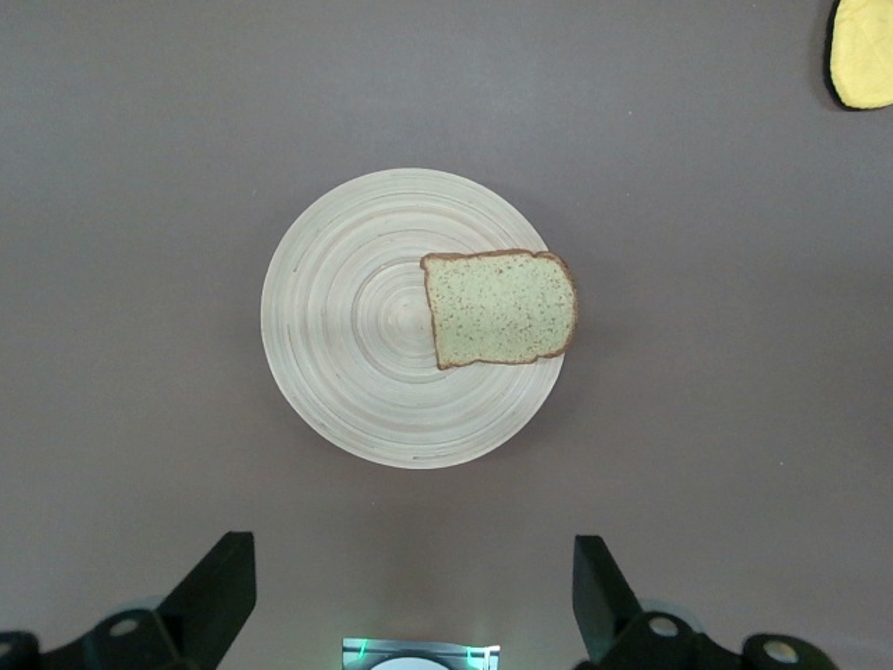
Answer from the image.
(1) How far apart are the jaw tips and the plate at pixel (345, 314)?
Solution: approximately 16.0 inches
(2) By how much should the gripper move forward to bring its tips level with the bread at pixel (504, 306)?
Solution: approximately 13.9 inches
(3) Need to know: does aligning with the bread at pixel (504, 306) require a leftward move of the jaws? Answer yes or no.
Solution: no
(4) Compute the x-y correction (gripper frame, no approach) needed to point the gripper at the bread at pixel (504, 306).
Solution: right 2.4 inches, then up 2.5 inches
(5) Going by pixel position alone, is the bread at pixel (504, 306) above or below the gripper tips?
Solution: above
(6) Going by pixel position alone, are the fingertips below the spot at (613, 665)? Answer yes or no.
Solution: no
